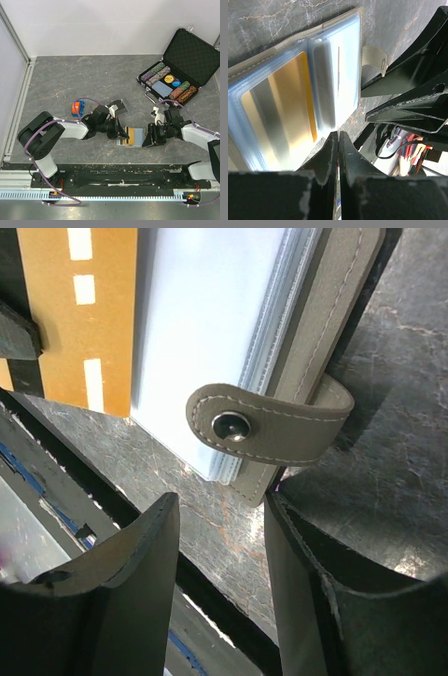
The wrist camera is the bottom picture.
Would the gripper have to move left or right to meet the snap strap seen at column 271, row 420? -> right
